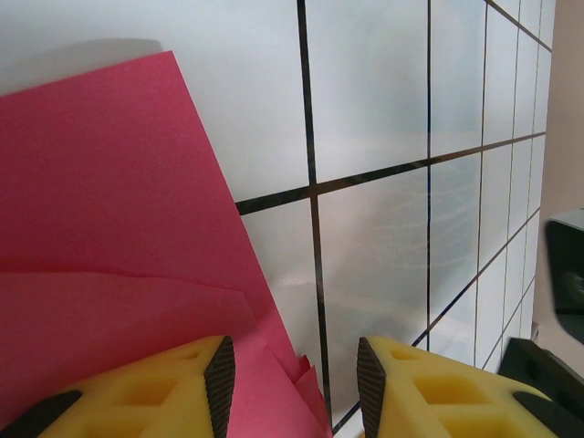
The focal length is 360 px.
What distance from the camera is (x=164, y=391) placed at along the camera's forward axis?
0.234 feet

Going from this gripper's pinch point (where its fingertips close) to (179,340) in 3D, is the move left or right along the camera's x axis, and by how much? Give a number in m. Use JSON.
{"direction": "left", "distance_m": 0.027}

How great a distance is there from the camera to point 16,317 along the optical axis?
0.203ft

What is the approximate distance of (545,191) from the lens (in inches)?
19.77

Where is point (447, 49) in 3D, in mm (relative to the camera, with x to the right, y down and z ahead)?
(88, -96, 199)

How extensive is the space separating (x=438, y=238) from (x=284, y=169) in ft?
0.459

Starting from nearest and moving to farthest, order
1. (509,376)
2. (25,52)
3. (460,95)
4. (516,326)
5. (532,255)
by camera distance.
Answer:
(25,52), (509,376), (460,95), (516,326), (532,255)

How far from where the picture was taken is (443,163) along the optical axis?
209mm

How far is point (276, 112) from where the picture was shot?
107 millimetres

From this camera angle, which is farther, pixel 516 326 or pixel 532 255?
pixel 532 255

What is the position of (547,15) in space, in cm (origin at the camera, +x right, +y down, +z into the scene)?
(29.7, -23.7, 41.2)

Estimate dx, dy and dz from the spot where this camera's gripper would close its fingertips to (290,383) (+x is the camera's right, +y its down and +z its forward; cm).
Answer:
(-0.1, 1.8, 2.2)

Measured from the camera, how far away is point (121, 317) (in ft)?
0.243

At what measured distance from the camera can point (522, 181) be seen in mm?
389

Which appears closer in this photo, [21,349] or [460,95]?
[21,349]

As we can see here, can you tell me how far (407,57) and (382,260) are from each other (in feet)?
0.310

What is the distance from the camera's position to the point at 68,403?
0.061 m

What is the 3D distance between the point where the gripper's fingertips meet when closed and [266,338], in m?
0.016

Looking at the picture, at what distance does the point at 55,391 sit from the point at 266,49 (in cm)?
9.5

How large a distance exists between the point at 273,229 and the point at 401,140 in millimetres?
91

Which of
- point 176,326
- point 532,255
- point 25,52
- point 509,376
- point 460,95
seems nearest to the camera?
point 25,52

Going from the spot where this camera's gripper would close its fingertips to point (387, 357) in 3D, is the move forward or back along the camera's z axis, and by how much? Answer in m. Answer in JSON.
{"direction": "back", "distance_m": 0.017}

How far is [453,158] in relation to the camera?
0.221 meters

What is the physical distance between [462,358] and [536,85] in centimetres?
31.6

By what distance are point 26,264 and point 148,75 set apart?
4.3 centimetres

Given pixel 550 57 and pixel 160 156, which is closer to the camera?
pixel 160 156

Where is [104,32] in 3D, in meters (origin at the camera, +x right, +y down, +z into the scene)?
(-0.037, -0.037, 0.071)
